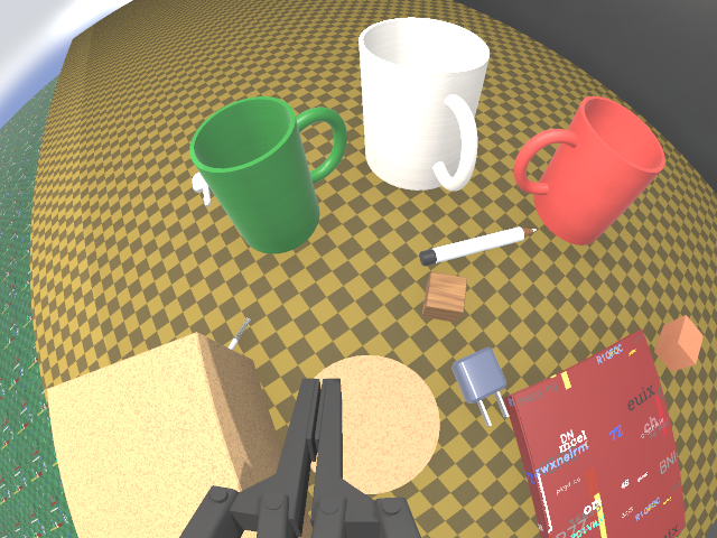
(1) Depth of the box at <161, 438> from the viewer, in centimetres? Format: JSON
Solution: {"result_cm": 11.8}
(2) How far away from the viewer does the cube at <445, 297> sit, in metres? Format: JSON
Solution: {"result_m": 0.198}
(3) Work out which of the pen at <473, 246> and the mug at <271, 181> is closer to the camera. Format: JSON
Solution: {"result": "mug"}
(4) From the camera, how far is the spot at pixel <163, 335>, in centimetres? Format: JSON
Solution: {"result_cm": 22.1}
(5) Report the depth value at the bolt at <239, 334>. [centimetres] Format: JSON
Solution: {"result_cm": 21.3}
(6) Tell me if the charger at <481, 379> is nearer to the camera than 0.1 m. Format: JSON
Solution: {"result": false}
